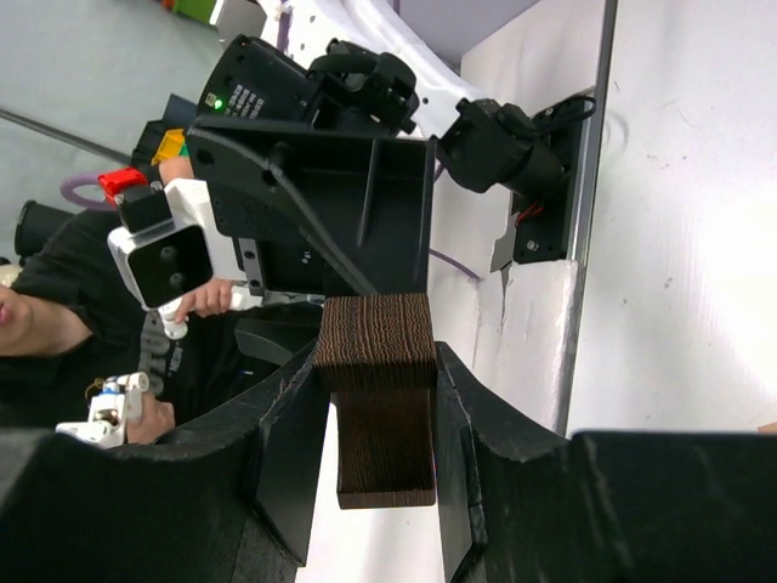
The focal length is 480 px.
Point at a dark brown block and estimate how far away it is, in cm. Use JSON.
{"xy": [376, 358], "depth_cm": 11.8}
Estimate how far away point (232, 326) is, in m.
1.196
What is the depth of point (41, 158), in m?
1.919
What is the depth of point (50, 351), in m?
0.903
